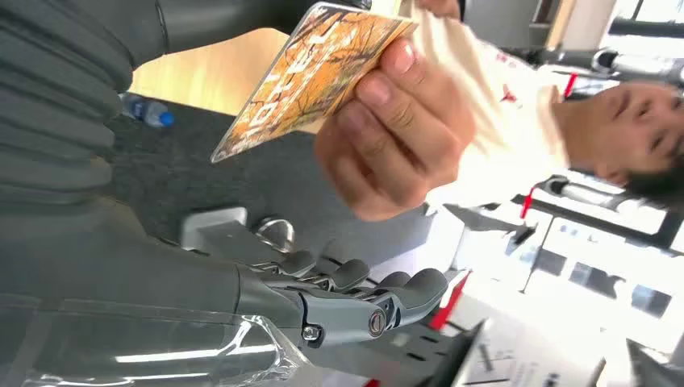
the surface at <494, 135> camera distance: 64.1 centimeters.
